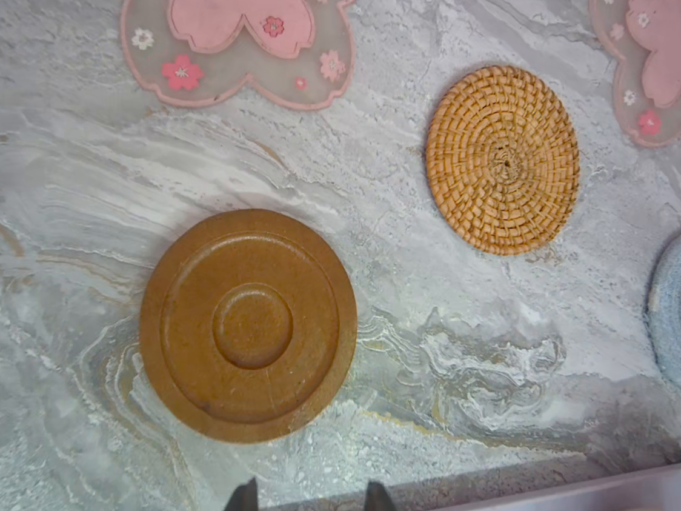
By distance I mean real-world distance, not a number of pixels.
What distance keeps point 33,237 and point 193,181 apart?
0.253ft

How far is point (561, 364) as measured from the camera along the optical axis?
0.274 m

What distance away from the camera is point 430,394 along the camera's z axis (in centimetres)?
24.3

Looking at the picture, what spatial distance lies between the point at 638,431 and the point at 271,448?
0.834 feet

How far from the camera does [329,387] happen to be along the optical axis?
0.212 metres

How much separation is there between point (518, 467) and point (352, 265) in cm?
16.1

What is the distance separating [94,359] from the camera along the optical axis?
18.6cm

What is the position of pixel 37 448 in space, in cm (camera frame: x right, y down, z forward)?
(-14.1, 8.4, 17.7)

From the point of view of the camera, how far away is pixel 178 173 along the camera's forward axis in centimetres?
20.3

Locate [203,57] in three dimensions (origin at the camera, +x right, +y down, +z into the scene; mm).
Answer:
(-71, -94, 208)

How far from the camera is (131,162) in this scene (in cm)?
19.6

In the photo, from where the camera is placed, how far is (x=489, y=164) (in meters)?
0.256

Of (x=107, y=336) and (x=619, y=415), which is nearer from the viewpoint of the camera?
(x=107, y=336)

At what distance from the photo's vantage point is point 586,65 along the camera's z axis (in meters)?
0.289

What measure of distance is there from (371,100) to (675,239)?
0.242 metres

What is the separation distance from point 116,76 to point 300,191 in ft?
0.344

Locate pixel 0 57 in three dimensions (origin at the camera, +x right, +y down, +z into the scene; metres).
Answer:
(-0.157, -0.085, 0.180)

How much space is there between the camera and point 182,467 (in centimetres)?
19.7

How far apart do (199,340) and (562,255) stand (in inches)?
9.12

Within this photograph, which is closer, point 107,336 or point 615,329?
point 107,336

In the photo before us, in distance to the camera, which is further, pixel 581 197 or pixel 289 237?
pixel 581 197
